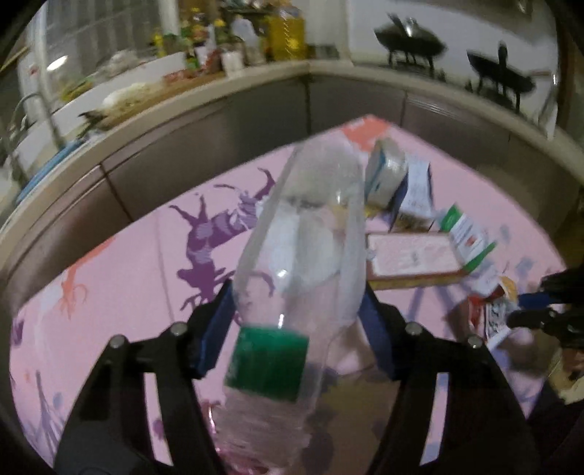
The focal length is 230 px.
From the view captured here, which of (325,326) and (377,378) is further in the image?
(377,378)

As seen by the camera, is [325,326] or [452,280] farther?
[452,280]

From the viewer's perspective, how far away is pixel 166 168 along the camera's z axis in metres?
0.468

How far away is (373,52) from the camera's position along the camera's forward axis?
0.885 meters

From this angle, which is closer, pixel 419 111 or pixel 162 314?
pixel 162 314

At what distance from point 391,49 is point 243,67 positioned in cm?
61.0

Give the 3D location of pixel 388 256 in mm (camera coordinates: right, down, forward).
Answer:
(91, 24, 208)

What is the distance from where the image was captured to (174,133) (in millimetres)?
445

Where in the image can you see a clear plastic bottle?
(310, 233)

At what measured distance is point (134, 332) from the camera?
0.184 meters

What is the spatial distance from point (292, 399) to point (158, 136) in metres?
0.544

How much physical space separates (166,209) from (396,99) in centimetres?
72.1

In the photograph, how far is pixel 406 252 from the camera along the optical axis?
209 millimetres

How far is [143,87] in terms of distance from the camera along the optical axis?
544 mm

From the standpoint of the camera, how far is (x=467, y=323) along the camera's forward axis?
0.553 feet

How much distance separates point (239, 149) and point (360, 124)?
0.363 meters

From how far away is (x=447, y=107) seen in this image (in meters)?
0.497

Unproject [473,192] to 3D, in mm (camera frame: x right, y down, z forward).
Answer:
(318, -71, 305)
